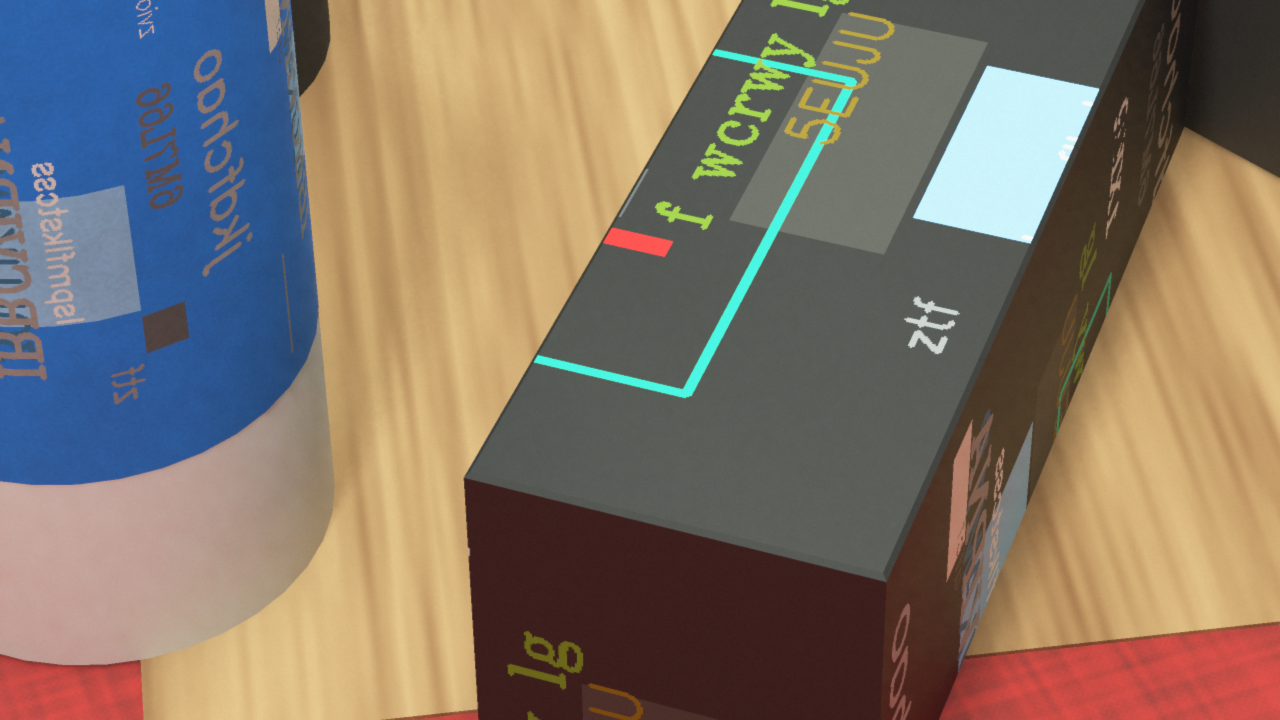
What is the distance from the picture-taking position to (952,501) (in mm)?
550

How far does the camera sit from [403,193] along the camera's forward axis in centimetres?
68.3

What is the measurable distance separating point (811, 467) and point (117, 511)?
0.11m

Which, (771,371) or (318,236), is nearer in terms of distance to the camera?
(771,371)

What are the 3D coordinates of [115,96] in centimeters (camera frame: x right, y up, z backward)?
(-7.4, 3.7, -52.2)

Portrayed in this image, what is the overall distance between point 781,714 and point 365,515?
106 millimetres

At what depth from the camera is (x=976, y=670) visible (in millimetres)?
591

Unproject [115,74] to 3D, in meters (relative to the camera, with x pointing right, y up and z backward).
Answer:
(-0.074, 0.040, -0.519)

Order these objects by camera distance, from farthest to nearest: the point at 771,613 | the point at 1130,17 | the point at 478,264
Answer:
the point at 478,264 → the point at 1130,17 → the point at 771,613

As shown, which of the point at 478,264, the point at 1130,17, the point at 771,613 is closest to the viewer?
the point at 771,613

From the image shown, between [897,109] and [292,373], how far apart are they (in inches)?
4.17

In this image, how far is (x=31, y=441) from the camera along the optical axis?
0.56m

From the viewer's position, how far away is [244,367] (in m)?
0.57

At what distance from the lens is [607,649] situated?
0.55 meters

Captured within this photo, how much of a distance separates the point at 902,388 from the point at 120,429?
11.9 cm

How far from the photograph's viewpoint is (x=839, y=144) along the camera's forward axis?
0.59 meters

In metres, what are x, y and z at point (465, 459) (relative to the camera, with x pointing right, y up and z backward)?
(-0.030, -0.017, -0.629)

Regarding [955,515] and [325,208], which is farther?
[325,208]

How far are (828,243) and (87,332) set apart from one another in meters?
0.11

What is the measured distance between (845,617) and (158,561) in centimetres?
12.1

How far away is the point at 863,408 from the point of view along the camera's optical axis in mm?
541

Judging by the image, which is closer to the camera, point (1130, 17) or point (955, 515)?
point (955, 515)

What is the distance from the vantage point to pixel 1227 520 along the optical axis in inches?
24.22
